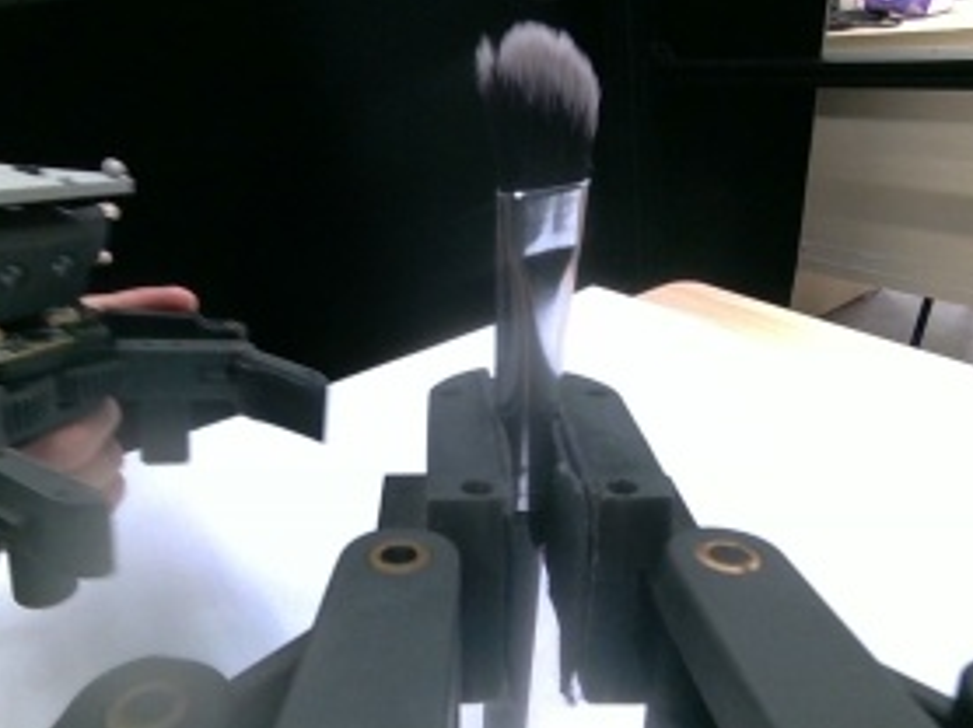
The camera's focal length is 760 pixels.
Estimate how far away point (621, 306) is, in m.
0.614
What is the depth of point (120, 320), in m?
0.285
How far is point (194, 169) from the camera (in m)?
1.105
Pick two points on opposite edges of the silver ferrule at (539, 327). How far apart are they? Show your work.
Actual size ≈ 3.6 cm
Edges: (536, 499), (542, 191)
Size in the image = sqrt((542 - 536)^2 + (499 - 191)^2) = 308 px
